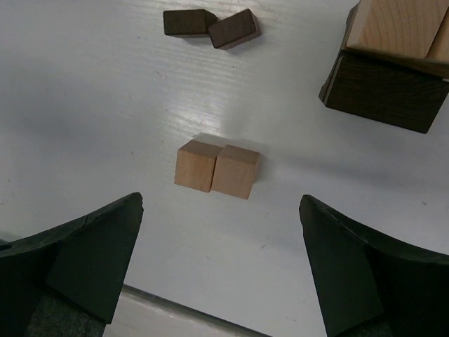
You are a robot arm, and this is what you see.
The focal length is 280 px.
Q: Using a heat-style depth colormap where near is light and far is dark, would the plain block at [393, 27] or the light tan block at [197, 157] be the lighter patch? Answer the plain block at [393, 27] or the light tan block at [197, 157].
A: the plain block
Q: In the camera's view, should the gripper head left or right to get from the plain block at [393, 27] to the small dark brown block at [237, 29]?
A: left
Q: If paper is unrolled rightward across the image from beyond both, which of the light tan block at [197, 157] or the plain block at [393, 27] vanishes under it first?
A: the light tan block
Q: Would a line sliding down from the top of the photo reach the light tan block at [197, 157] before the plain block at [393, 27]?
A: no
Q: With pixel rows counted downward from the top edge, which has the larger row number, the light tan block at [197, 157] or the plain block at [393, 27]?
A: the light tan block
